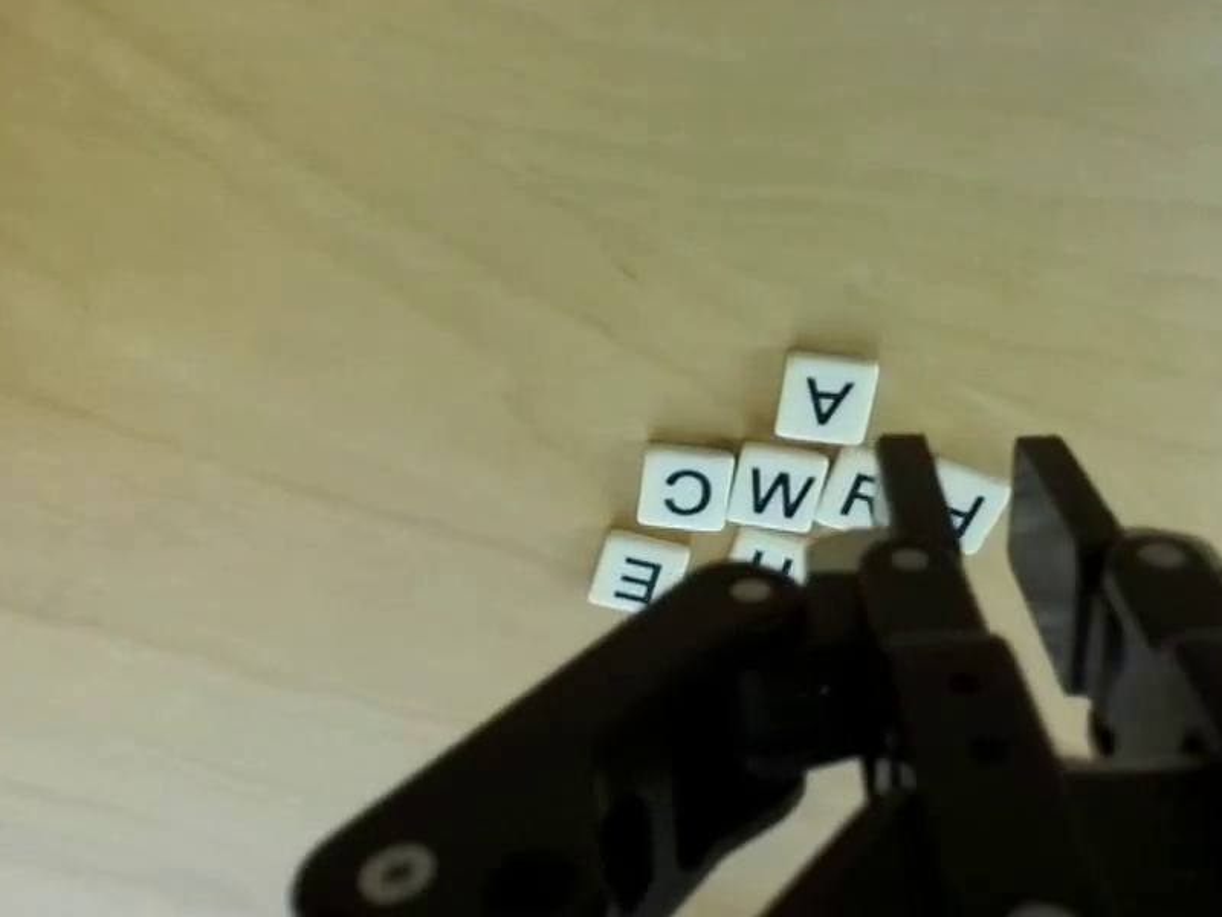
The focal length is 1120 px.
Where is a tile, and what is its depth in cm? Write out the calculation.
Position in the image: (827, 384)
Edges: (781, 393), (872, 406)
Size in the image = √((872 − 781)² + (406 − 393)²) = 92 px
True size ≈ 1.9 cm
Distance = focal length × true size ÷ size in the image = 1120 × 1.9 ÷ 92 = 23.1 cm
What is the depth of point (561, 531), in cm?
24.2
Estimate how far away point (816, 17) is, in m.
0.198
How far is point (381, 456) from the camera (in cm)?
23.1
